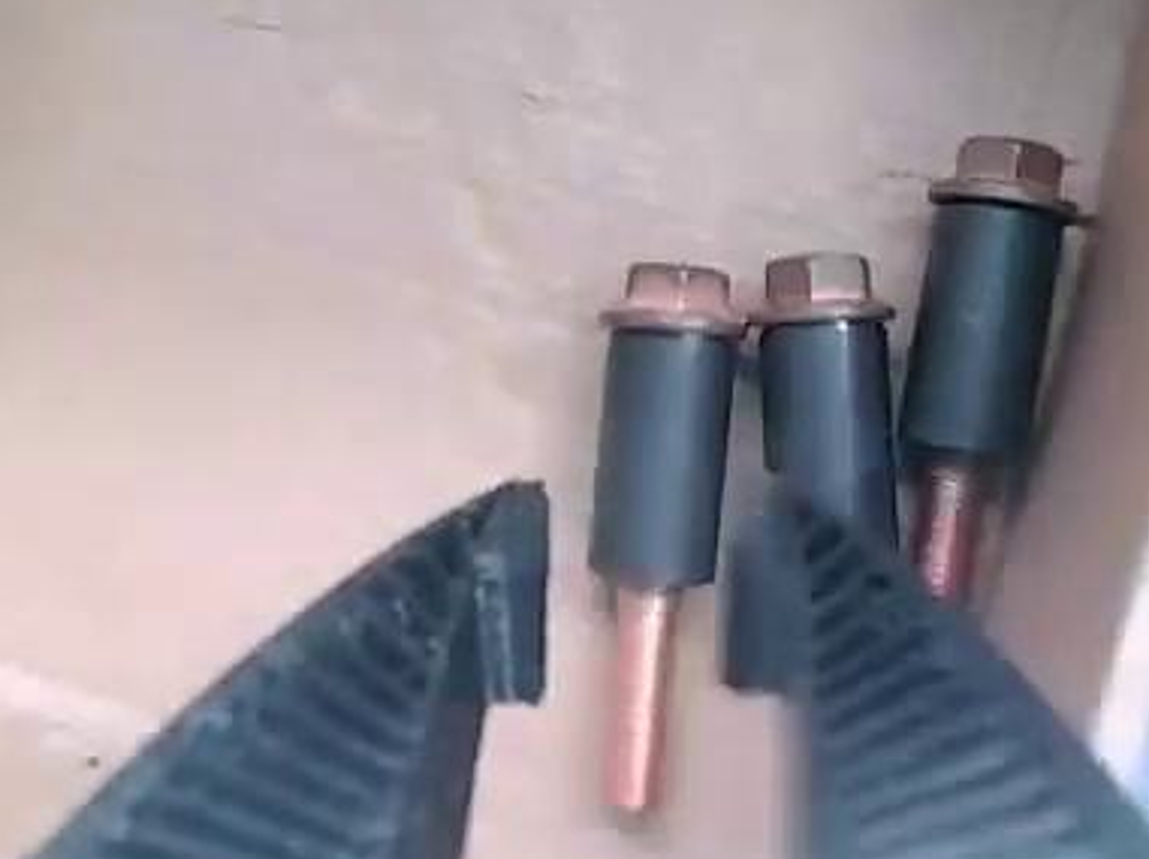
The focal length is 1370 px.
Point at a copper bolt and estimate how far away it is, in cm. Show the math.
Pixel: (643, 613)
Opposite edges: (634, 815), (647, 592)
Span in pixels = sqrt((647 - 634)**2 + (815 - 592)**2) = 223 px
Real span ~ 3.0 cm
Distance = focal length * real span / span in pixels = 1370 * 3.0 / 223 = 18.4 cm
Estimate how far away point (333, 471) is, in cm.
20.5
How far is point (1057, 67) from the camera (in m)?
0.203
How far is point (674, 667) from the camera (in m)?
0.196
